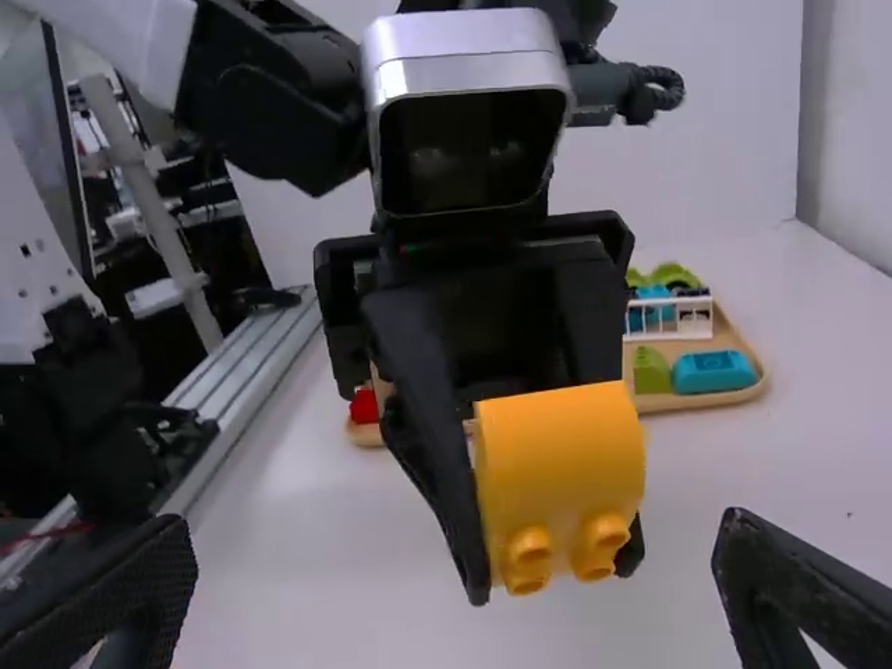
### With the gripper heading straight on, would it miss the yellow block at (559, 453) by more than 40 millimetres?
A. No
B. Yes
A

### In this view, is the green block at (651, 370) located to the left of the fingertips?
A. Yes
B. No
B

### Using the green block at (651, 370) as the baseline, is the yellow block at (559, 453) farther from the camera or closer to it?
A. closer
B. farther
A

